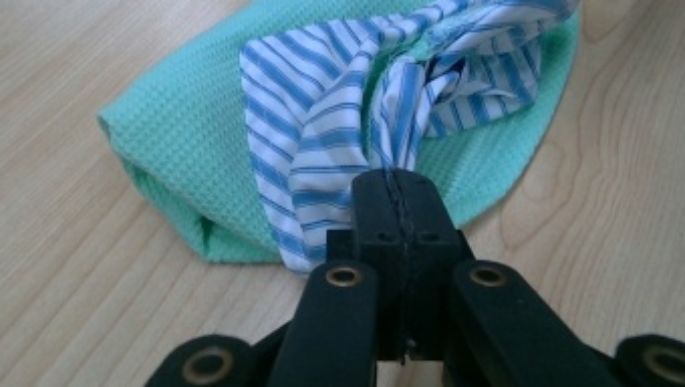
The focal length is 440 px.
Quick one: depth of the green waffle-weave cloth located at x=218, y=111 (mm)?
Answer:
Approximately 128 mm.
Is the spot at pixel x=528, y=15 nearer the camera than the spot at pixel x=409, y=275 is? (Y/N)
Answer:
N
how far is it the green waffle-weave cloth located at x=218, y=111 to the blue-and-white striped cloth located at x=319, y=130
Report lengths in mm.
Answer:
They're about 31 mm apart.
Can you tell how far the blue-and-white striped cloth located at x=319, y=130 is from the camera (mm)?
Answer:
Looks like 122 mm.
